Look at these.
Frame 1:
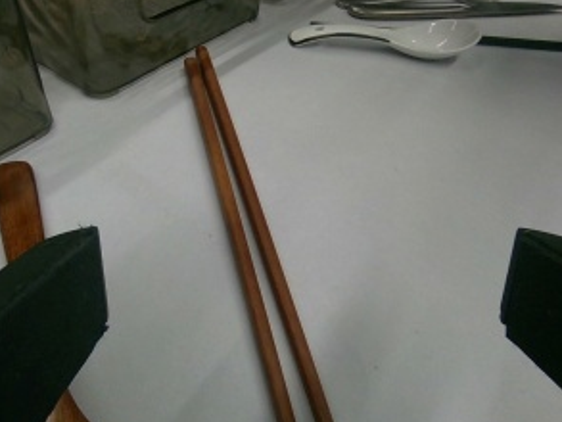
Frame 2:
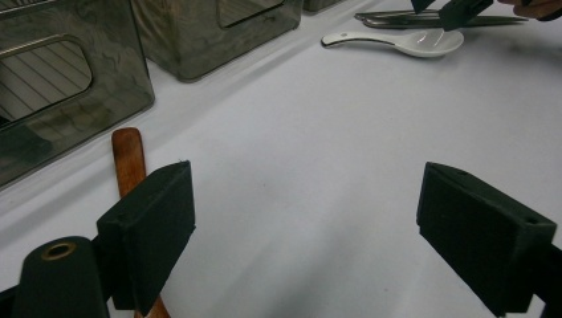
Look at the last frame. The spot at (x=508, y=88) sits 268 millimetres from the camera.
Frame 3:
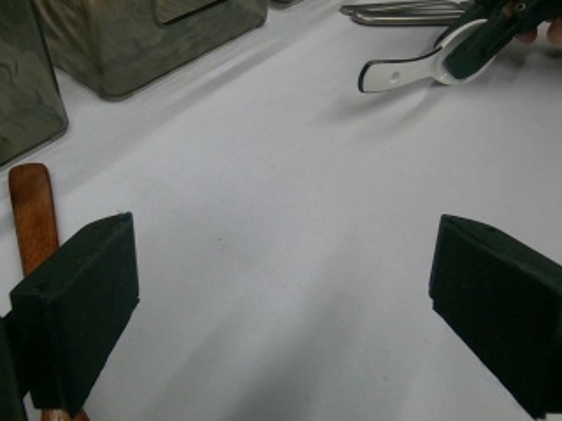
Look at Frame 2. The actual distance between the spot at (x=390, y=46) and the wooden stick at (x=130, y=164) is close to 262 millimetres.
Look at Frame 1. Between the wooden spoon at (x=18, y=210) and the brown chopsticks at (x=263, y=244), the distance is 98 millimetres.
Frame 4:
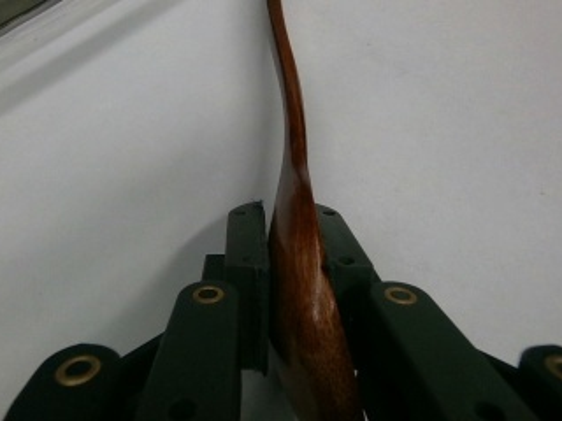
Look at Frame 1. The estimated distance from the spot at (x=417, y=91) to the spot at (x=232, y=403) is 225 millimetres.
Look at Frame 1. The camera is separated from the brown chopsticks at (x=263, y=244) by 172 millimetres.
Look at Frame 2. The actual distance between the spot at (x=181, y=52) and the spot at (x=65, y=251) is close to 168 millimetres.
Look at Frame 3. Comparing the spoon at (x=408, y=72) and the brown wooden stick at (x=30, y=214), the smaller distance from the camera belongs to the brown wooden stick.
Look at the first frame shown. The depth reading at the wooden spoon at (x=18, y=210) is 159 millimetres.
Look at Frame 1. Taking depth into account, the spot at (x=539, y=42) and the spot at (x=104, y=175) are 359 millimetres apart.
